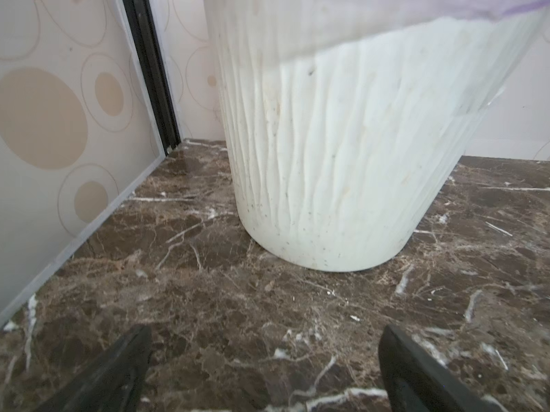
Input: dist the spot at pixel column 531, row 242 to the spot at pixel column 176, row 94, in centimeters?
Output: 57.3cm
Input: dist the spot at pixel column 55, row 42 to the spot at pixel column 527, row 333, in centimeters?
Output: 54.6cm
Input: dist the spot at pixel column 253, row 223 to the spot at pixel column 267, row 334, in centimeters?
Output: 9.6cm
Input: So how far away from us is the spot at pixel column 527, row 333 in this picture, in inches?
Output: 7.6in
